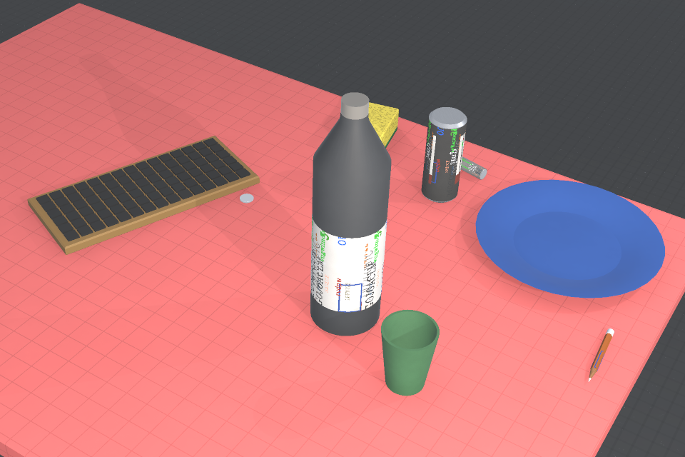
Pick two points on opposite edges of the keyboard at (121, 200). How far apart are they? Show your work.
Physical span: about 30.0 cm
Edges: (45, 227), (240, 160)
Apparent span = sqrt((240 - 45)^2 + (227 - 160)^2) = 206 px
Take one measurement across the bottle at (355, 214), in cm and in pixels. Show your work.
Physical span: about 8.6 cm
Edges: (311, 212), (387, 216)
Apparent span = sqrt((387 - 311)^2 + (216 - 212)^2) = 76 px
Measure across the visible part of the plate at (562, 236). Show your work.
Physical span: about 25.3 cm
Edges: (477, 215), (662, 261)
Apparent span = sqrt((662 - 477)^2 + (261 - 215)^2) = 191 px
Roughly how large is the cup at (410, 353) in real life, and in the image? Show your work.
Physical span: about 9.8 cm
Edges: (410, 310), (410, 395)
Apparent span = 395 - 310 = 85 px
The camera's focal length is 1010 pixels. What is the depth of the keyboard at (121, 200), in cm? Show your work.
Depth = focal length * physical span / apparent span = 1010 * 30.0 / 206 = 147.1 cm
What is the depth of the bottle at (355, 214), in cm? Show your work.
Depth = focal length * physical span / apparent span = 1010 * 8.6 / 76 = 114.3 cm
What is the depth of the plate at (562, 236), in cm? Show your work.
Depth = focal length * physical span / apparent span = 1010 * 25.3 / 191 = 133.8 cm
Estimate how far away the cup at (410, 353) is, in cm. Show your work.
Depth = focal length * physical span / apparent span = 1010 * 9.8 / 85 = 116.4 cm
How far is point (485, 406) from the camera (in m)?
1.161
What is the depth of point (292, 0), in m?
3.707
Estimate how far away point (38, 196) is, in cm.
141.9
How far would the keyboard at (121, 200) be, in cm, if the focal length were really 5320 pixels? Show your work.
Depth = focal length * physical span / apparent span = 5320 * 30.0 / 206 = 774.8 cm
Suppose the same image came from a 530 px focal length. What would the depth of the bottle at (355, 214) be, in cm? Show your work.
Depth = focal length * physical span / apparent span = 530 * 8.6 / 76 = 60.0 cm
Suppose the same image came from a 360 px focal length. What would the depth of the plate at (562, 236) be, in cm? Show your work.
Depth = focal length * physical span / apparent span = 360 * 25.3 / 191 = 47.7 cm
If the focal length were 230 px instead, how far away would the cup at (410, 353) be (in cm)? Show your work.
Depth = focal length * physical span / apparent span = 230 * 9.8 / 85 = 26.5 cm
